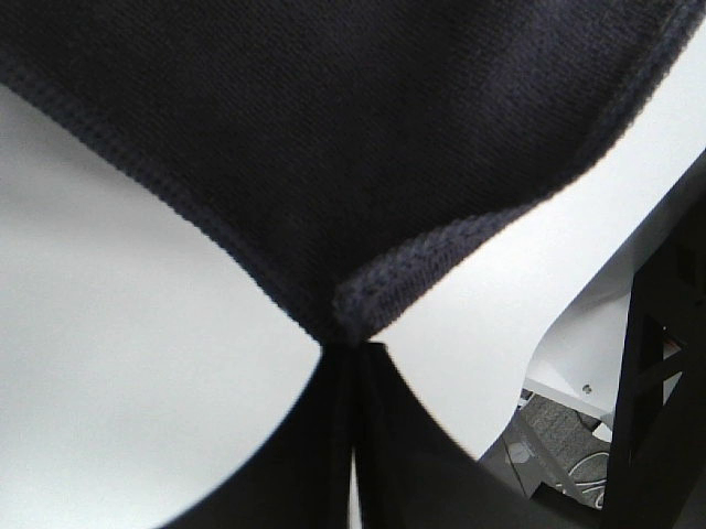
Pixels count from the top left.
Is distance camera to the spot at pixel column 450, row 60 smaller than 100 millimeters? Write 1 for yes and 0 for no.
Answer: 0
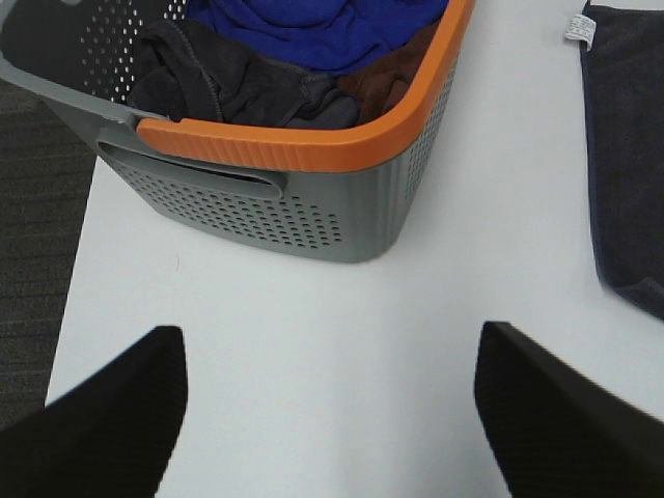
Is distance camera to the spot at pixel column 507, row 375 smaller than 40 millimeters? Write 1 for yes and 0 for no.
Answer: 0
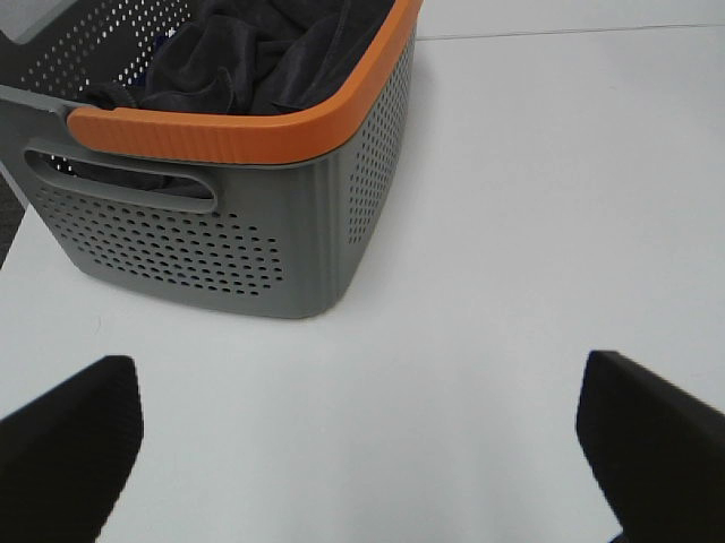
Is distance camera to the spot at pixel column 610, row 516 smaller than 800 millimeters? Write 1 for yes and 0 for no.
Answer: 1
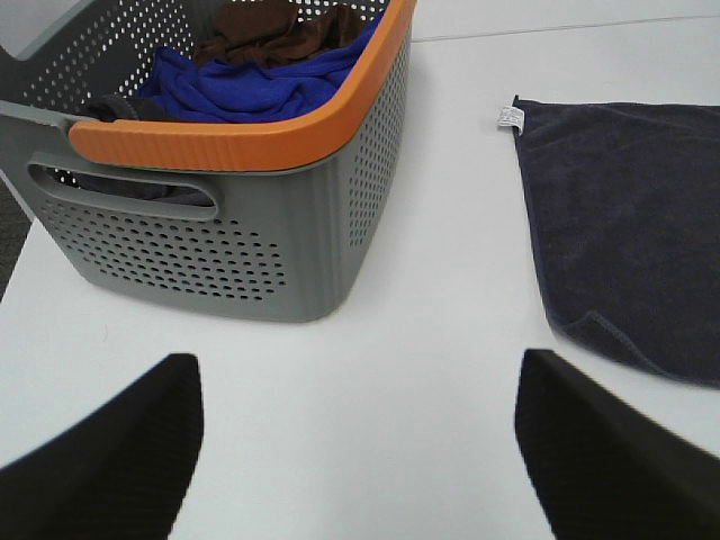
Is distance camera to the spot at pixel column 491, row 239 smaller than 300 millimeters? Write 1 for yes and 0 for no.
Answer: 0
